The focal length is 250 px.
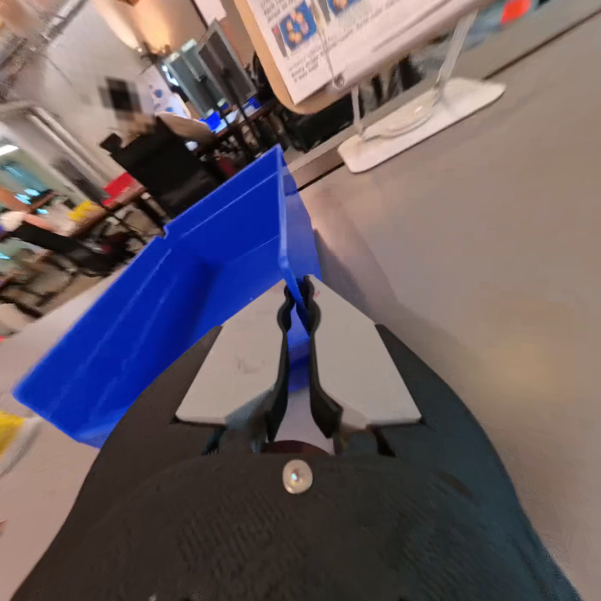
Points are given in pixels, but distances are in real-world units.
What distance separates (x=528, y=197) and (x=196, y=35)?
23.091ft

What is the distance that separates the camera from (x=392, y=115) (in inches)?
18.46

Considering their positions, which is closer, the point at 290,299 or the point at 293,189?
the point at 290,299

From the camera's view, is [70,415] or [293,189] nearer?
[70,415]

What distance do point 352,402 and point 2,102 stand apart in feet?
25.461

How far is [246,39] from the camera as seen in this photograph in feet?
11.486

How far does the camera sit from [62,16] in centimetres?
409.5

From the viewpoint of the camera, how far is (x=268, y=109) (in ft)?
5.582

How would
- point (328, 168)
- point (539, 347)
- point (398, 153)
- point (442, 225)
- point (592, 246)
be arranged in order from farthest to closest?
1. point (328, 168)
2. point (398, 153)
3. point (442, 225)
4. point (592, 246)
5. point (539, 347)

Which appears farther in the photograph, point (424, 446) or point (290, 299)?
point (290, 299)

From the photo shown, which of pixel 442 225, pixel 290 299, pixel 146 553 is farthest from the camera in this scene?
pixel 442 225

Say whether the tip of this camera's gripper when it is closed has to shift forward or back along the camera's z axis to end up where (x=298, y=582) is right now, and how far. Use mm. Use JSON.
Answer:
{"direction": "back", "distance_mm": 115}

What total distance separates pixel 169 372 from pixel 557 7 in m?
0.795

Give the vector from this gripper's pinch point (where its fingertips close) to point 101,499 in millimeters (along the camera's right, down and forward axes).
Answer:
(-39, 53, -103)

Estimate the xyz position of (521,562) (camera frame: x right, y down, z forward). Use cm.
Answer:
(3.6, 4.3, 4.1)

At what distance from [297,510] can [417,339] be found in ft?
0.578

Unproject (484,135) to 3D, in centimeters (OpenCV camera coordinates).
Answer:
(22.8, -20.4, 31.2)

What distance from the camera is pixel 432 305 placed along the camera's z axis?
0.207 metres

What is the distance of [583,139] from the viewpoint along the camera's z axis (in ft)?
0.777

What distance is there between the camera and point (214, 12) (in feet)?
11.011

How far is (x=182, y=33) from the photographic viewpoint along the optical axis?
4.903 metres

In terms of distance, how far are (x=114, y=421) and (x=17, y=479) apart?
33.3cm

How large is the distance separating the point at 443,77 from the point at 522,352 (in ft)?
1.492

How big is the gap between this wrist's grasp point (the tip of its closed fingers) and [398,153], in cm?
34.7

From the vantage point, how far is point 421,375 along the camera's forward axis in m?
0.076

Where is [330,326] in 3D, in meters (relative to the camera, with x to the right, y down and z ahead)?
(0.011, 0.010, 0.095)

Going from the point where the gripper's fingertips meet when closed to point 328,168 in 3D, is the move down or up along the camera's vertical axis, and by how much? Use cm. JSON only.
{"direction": "up", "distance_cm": 23.3}
